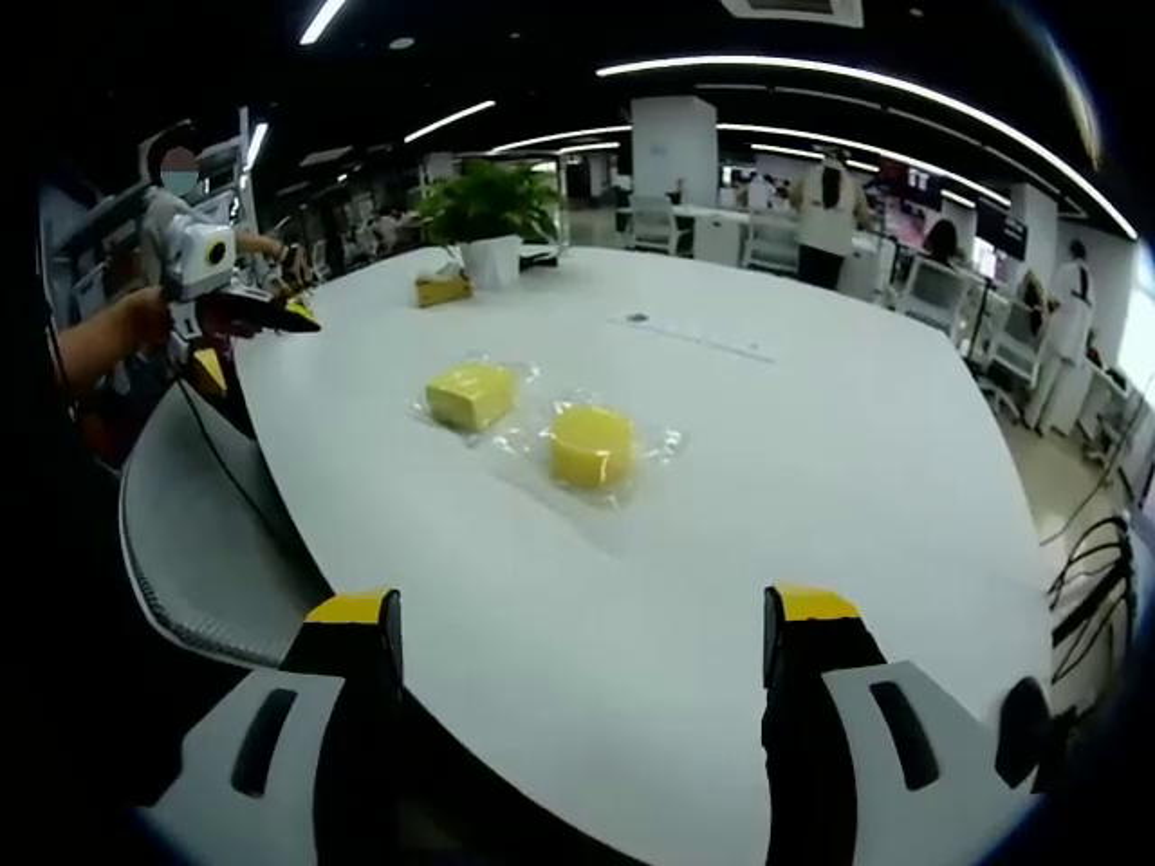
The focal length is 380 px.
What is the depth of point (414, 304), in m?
0.854
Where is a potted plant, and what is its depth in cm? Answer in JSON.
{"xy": [488, 199], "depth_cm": 73.0}
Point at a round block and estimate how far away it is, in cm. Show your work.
Position in the image: (592, 446)
Edge pixels: (549, 447), (636, 447)
Span in the image = 636 − 549 = 87 px
Real span ≈ 7.4 cm
Depth = focal length × real span / span in the image = 380 × 7.4 / 87 = 32.3 cm
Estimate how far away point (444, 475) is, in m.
0.346
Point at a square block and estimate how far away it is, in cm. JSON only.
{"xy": [471, 394], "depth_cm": 38.4}
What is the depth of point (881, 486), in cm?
28.7
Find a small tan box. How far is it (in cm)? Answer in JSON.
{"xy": [443, 289], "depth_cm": 79.5}
